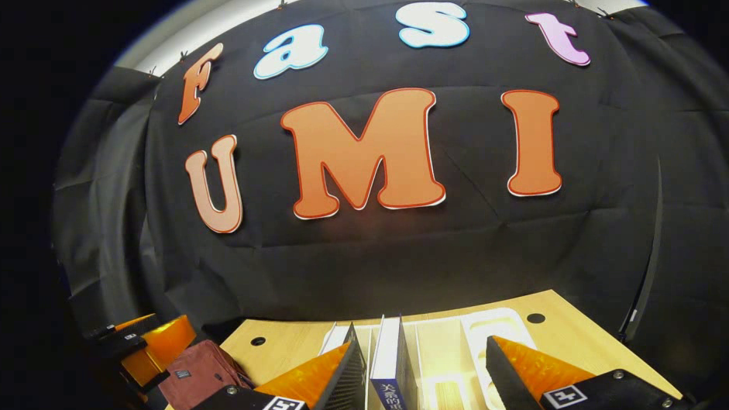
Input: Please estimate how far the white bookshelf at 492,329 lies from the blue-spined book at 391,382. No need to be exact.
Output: Straight line: 10 inches.
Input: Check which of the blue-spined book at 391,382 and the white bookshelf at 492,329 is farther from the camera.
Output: The white bookshelf.
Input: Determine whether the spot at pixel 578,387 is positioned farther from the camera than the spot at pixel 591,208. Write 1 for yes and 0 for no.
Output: 0
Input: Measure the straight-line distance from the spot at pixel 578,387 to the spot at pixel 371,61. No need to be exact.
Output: Around 29 inches, point to point.
